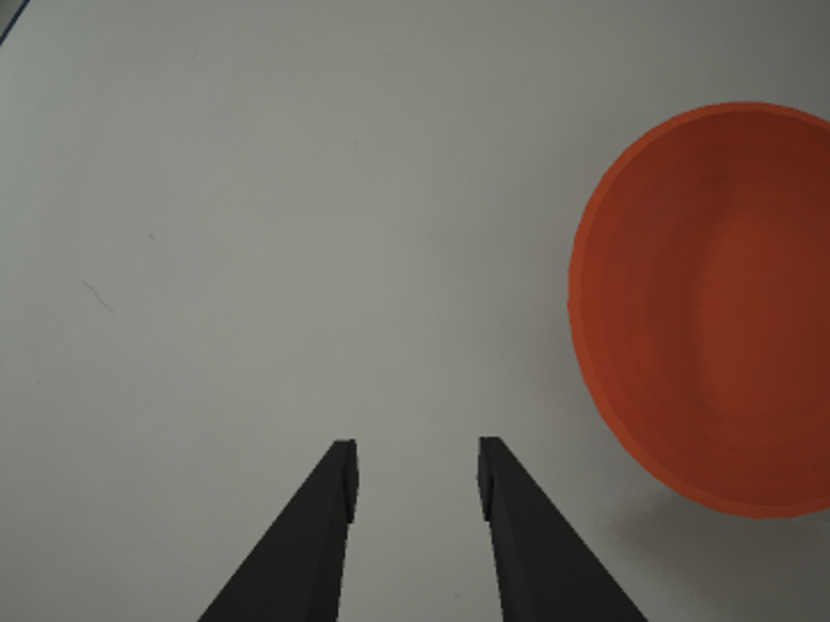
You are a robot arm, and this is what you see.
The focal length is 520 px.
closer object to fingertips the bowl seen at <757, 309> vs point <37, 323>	The bowl seen at <757, 309>.
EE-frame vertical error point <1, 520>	13 cm down.
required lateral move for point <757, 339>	Right.
